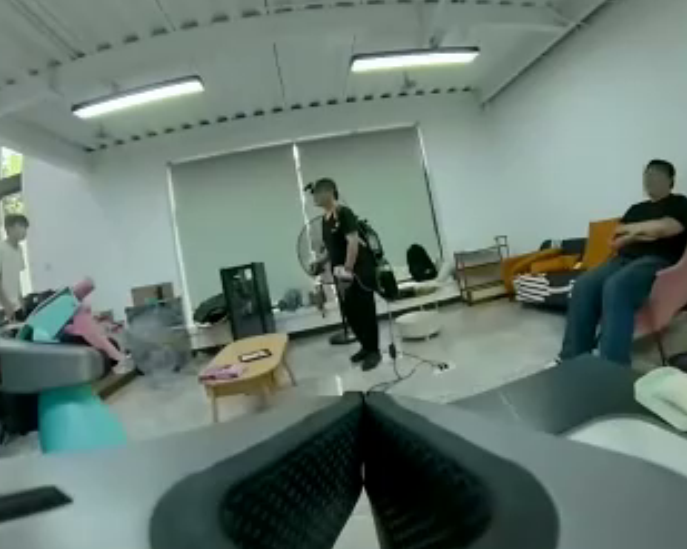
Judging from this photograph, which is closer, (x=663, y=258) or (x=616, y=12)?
(x=663, y=258)

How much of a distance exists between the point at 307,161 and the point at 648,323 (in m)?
3.992

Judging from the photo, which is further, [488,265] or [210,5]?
[488,265]

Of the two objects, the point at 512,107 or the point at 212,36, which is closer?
the point at 212,36

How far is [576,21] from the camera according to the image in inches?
83.10

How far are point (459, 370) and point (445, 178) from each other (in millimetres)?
2860

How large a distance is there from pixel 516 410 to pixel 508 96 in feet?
14.703

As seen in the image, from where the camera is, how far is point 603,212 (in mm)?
2729

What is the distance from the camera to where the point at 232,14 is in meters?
2.007

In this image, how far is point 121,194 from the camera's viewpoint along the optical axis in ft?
13.232

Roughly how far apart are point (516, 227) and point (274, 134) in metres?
3.570

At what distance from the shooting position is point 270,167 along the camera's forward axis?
4236 millimetres

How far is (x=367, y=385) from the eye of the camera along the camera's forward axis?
2564mm

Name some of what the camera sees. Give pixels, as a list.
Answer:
- teal bottle (72,421)

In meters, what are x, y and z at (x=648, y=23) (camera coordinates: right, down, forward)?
(2.433, -1.920, 1.587)

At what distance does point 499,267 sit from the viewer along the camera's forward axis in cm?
430.7

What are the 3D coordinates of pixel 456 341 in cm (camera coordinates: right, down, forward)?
(106.8, 65.2, 308.9)

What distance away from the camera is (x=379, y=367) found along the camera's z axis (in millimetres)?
2855
